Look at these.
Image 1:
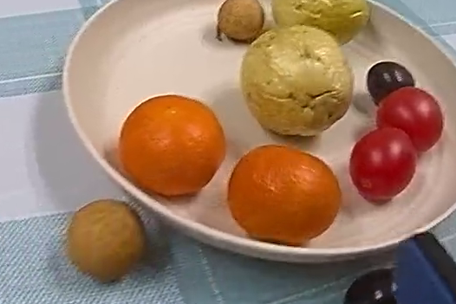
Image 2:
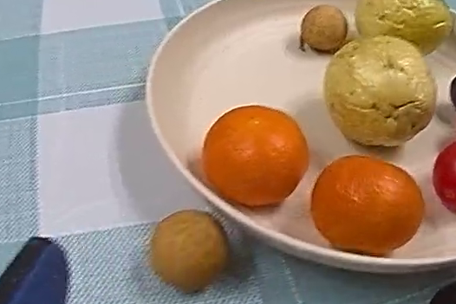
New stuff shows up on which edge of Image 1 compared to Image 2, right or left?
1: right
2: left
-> 1
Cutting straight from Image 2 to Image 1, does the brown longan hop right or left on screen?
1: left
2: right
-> 1
